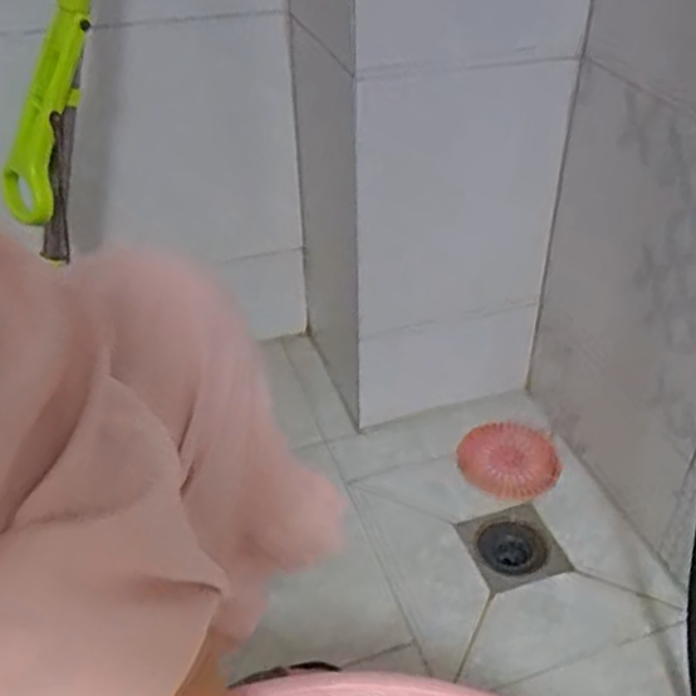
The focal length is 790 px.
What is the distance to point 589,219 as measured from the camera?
3.025ft

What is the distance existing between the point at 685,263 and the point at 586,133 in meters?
0.218

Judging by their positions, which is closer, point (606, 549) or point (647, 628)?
point (647, 628)

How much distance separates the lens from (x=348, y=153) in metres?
1.012

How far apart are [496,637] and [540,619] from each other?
2.07 inches

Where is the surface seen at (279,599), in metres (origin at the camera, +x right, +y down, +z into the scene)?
(-0.073, 0.269, 0.831)

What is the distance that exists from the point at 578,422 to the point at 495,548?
0.205 m

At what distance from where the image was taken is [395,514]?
0.919m

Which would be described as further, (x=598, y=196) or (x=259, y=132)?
(x=259, y=132)

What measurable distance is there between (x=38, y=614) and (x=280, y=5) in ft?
2.905

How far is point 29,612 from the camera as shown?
23.9 cm

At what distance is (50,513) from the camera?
0.246 m

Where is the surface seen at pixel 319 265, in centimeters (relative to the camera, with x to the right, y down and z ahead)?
(-4.0, -11.8, 115.5)

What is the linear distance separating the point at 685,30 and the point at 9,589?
2.618 feet

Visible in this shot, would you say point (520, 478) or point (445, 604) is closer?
point (445, 604)

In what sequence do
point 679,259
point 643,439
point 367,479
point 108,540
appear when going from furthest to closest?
point 367,479
point 643,439
point 679,259
point 108,540

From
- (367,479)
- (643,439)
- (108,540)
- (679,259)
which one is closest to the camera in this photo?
(108,540)

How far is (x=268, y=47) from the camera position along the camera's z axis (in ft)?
3.273

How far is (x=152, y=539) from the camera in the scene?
268 millimetres

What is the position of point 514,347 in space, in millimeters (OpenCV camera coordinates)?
(219, -1, 1022)

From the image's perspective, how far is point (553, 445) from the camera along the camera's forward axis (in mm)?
1023

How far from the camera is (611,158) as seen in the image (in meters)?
0.861

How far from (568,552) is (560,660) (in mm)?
150
